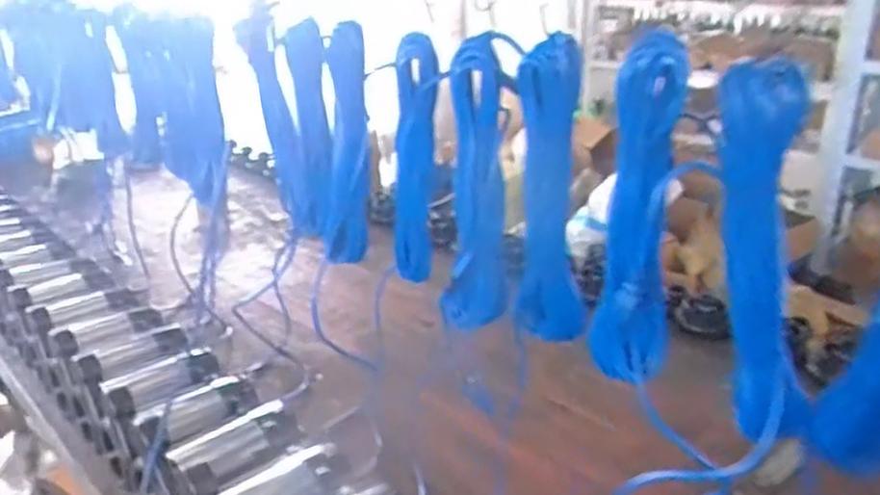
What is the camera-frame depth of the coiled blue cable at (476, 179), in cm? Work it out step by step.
Edge pixels: (487, 31), (469, 328)
Real size parallel to the image plane ≈ 36.6 cm
Size in the image = √((487 - 469)² + (328 - 31)²) = 298 px
Focal length ≈ 730 px
Depth = focal length × real size / size in the image = 730 × 36.6 / 298 = 89.7 cm
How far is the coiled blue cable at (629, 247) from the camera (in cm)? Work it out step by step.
Edge pixels: (660, 29), (622, 381)
Real size parallel to the image plane ≈ 35.4 cm
Size in the image = √((660 - 622)² + (381 - 29)²) = 354 px
Depth = focal length × real size / size in the image = 730 × 35.4 / 354 = 73.0 cm
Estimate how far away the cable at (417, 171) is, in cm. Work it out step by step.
Edge pixels: (417, 32), (417, 282)
Real size parallel to the image plane ≈ 33.4 cm
Size in the image = 282 - 32 = 250 px
Depth = focal length × real size / size in the image = 730 × 33.4 / 250 = 97.5 cm
